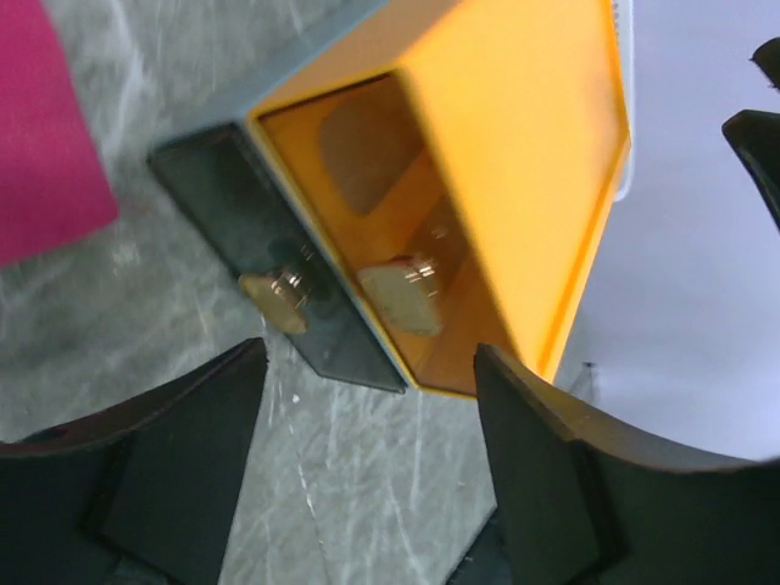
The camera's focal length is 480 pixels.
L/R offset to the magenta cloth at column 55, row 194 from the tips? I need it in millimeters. 114 to the left
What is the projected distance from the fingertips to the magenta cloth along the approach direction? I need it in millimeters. 52
